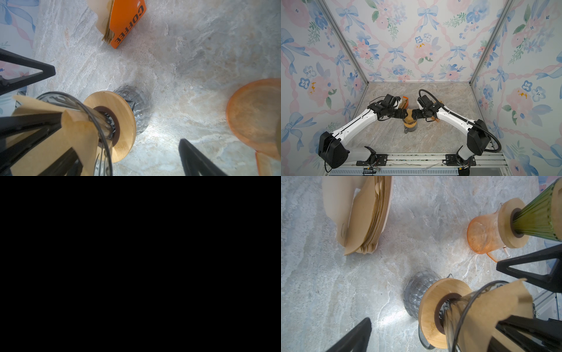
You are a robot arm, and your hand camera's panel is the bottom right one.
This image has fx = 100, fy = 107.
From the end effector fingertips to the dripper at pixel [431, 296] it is 5.0 cm.
